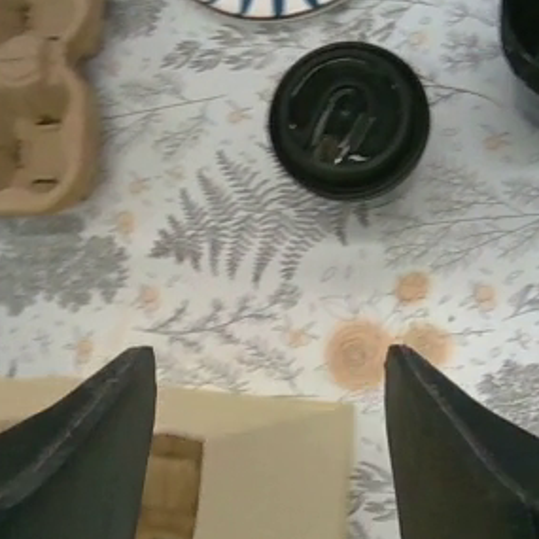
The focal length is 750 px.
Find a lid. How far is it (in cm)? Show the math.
Location: (347, 108)
Opposite edges: (269, 121), (428, 121)
Span in pixels = 428 - 269 = 159 px
Real span ~ 8.6 cm
Distance from the camera = focal length * real span / span in pixels = 750 * 8.6 / 159 = 40.6 cm
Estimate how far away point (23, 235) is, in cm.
56.1
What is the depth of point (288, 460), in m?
0.32
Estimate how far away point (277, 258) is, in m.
0.51
